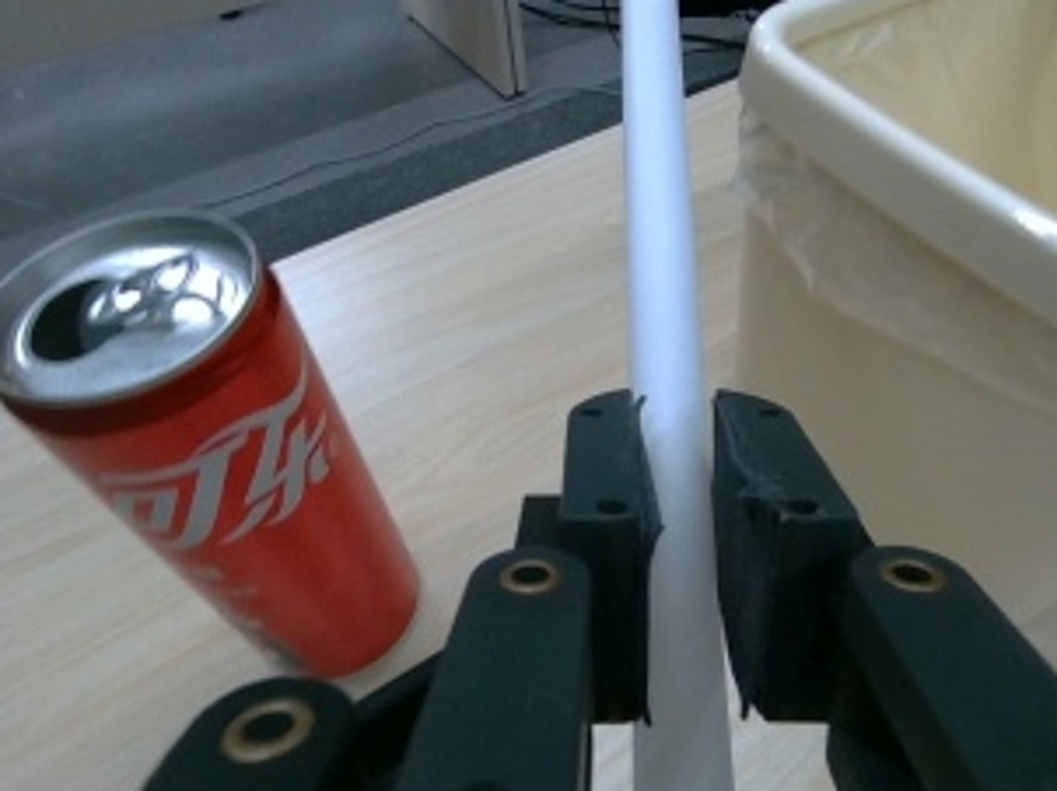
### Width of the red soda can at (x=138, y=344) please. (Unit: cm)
5.4 cm

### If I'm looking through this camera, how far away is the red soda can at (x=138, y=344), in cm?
14.4 cm

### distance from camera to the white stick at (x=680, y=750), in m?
0.085 m

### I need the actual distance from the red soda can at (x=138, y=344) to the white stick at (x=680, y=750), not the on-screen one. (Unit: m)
0.125 m

